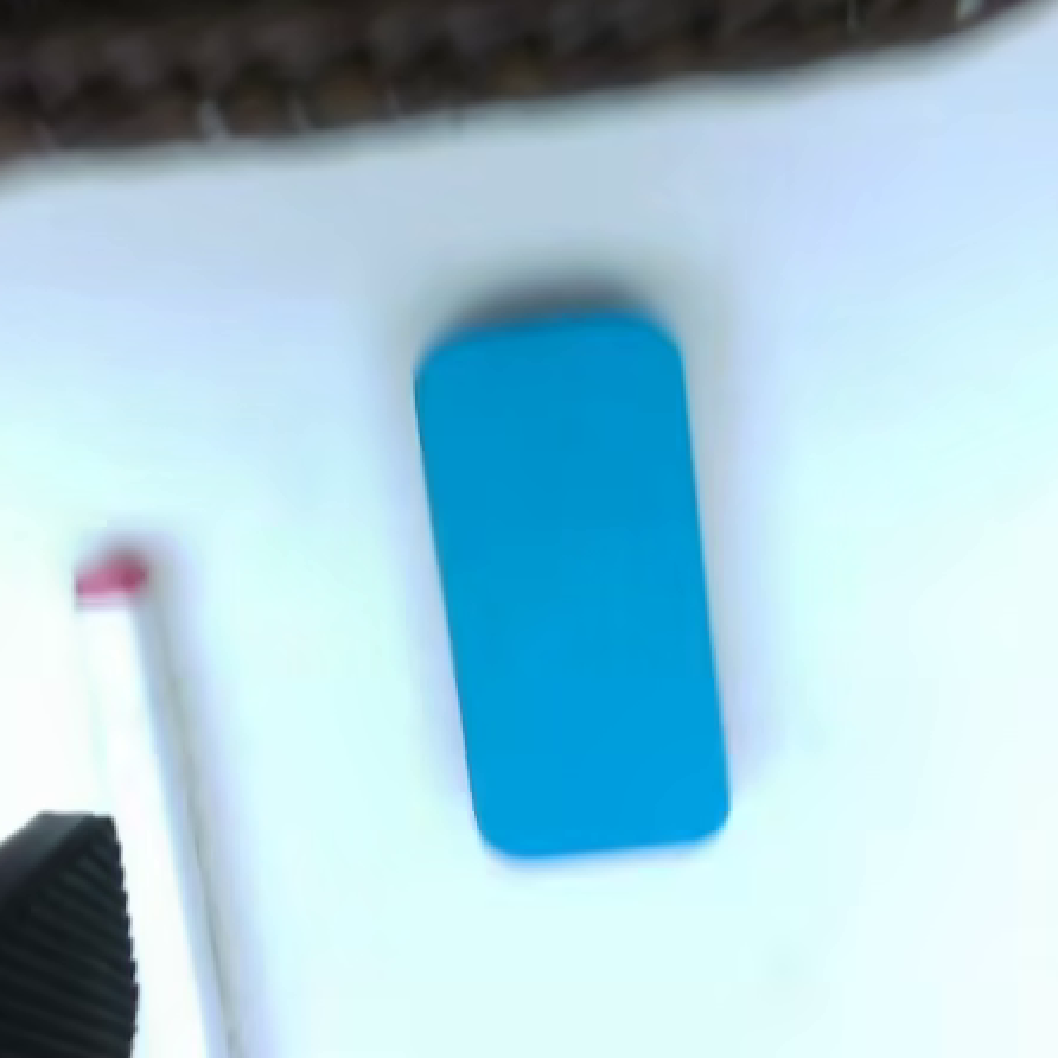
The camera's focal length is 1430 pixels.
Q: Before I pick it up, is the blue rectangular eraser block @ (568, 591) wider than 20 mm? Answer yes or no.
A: Yes
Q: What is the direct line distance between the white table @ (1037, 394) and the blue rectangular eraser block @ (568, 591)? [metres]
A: 0.096 m
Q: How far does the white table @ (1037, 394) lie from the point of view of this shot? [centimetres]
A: 27.2 cm
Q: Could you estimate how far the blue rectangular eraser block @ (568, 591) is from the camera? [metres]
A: 0.264 m
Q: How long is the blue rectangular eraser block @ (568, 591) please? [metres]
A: 0.104 m
